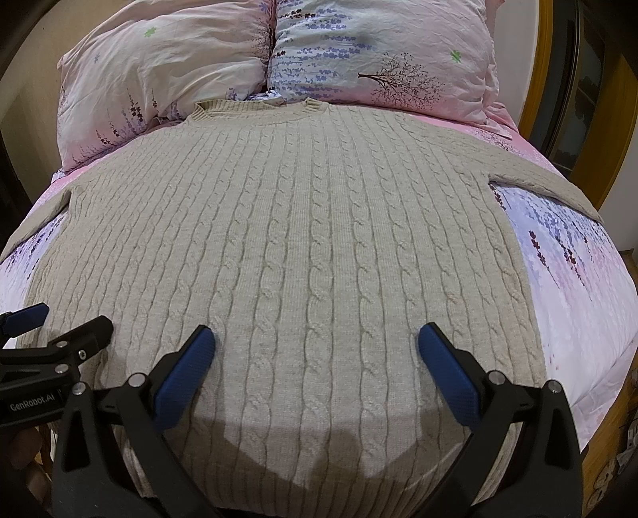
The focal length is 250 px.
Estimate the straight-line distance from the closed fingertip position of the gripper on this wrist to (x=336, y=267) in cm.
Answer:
3.5

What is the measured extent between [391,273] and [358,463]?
0.324 feet

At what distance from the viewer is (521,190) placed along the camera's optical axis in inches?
8.13

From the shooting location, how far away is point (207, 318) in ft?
0.380

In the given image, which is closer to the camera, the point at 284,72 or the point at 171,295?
the point at 171,295

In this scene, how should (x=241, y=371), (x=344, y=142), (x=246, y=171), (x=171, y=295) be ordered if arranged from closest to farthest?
(x=241, y=371), (x=171, y=295), (x=246, y=171), (x=344, y=142)

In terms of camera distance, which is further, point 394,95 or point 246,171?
point 394,95

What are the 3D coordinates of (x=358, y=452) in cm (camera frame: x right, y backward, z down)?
(1.6, -7.8, 8.0)

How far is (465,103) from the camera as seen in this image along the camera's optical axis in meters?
0.308

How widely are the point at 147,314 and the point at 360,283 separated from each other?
12.3 centimetres

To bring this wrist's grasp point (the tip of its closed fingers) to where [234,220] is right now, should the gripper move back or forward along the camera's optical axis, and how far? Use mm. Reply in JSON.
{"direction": "forward", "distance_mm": 28}

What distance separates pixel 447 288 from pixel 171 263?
168mm

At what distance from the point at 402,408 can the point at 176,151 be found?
30.8cm

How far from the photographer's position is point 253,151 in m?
0.212

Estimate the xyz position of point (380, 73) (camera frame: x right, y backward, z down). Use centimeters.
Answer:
(9.3, -28.7, -28.8)

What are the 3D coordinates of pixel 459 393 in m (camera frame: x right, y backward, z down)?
(0.051, -0.069, 0.048)

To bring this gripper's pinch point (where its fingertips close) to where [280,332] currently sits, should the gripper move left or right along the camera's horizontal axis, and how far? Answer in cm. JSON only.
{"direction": "left", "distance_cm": 2.0}

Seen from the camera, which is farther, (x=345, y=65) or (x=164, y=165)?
(x=345, y=65)

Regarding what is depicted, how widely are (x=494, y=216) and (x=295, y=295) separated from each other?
6.49 inches

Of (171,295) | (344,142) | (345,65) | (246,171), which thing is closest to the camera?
(171,295)

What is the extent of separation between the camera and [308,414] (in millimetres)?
89

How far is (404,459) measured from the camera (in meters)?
0.074

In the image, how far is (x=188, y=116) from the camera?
0.993 ft

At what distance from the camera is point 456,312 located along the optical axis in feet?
0.382

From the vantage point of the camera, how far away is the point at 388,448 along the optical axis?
0.257 ft

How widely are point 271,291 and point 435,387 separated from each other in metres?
0.096

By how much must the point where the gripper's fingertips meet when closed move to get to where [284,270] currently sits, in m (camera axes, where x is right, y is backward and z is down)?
(-0.020, -0.005, -0.031)
